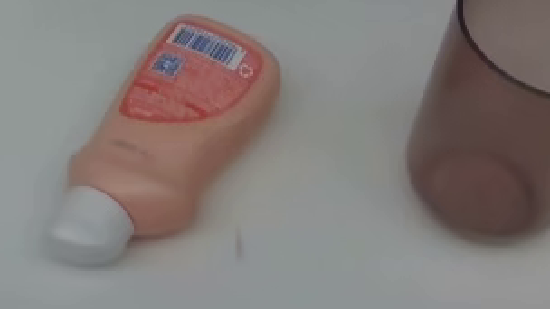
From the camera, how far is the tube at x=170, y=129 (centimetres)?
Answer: Around 41.5 centimetres
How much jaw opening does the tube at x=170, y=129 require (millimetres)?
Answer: Around 48 millimetres
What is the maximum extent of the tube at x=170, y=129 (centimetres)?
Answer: Around 11.5 centimetres
